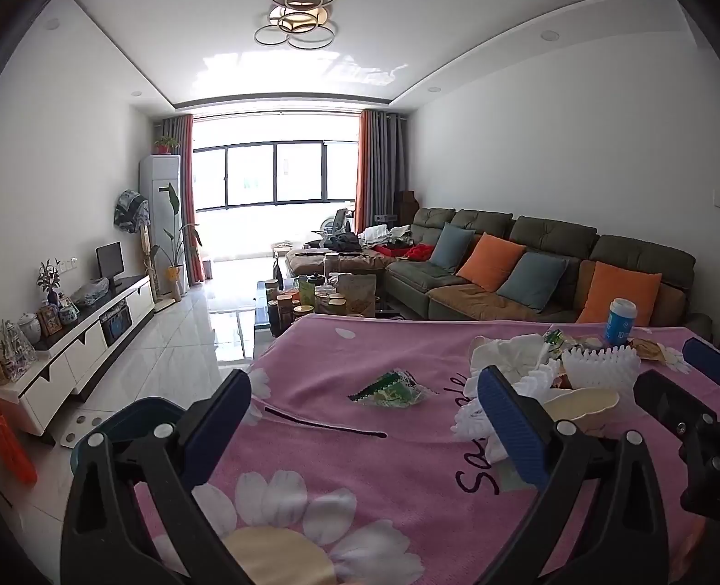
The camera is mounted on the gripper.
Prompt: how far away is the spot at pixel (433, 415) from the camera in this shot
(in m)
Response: about 0.245 m

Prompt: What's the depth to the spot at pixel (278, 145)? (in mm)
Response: about 4224 mm

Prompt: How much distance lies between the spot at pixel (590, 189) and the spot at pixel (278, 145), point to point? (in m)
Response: about 4.532 m

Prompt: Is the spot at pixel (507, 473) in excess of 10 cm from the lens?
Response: yes

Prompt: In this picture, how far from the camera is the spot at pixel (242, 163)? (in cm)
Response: about 412.4 cm

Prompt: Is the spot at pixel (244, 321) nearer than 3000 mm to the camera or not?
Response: yes

